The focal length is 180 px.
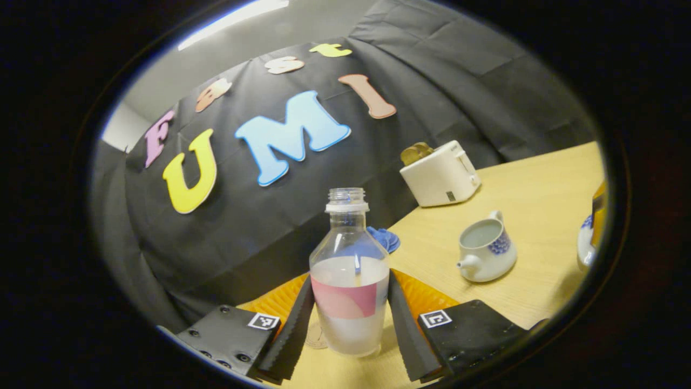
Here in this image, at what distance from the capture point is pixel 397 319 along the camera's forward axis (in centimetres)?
8.1

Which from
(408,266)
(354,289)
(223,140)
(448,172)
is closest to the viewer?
(354,289)

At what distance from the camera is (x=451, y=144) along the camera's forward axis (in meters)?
0.398

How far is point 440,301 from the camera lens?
0.079 m

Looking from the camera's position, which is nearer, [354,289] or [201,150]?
[354,289]

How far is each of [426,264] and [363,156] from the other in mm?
448

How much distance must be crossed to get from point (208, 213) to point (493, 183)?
93.6cm

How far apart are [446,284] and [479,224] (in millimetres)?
113

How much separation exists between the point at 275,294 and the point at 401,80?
3.200 ft

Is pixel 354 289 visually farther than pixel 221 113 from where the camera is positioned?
No

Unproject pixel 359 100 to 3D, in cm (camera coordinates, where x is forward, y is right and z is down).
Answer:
(62.4, 6.1, -46.5)

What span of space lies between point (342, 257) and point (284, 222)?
46.4cm

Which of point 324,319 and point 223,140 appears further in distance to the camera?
point 223,140

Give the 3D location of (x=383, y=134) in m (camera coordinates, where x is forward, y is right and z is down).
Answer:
(0.623, 0.149, -0.279)

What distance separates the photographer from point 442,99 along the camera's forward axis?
0.548 meters

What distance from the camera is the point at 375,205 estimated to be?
594 millimetres

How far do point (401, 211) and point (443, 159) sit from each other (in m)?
0.282

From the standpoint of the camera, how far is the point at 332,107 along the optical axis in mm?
591

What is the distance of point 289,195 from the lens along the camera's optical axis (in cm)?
54.0

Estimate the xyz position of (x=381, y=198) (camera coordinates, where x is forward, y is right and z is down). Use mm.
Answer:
(598, 127, 4)

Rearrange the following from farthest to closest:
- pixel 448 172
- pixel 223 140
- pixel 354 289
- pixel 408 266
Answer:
pixel 223 140 > pixel 448 172 > pixel 408 266 > pixel 354 289

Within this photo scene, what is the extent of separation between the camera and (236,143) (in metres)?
0.521

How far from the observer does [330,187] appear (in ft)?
1.855
